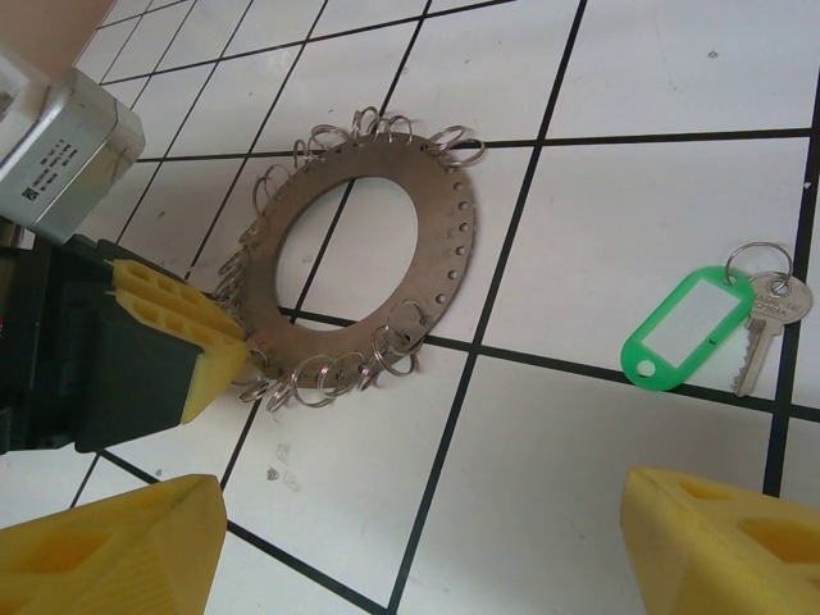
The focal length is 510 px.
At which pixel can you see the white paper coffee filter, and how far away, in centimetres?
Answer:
There isn't a white paper coffee filter in this view.
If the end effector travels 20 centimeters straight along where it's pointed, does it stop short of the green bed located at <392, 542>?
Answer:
I can't find the green bed in this picture.
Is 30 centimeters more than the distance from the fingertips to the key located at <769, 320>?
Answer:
yep
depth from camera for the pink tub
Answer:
This photo doesn't show any pink tub.
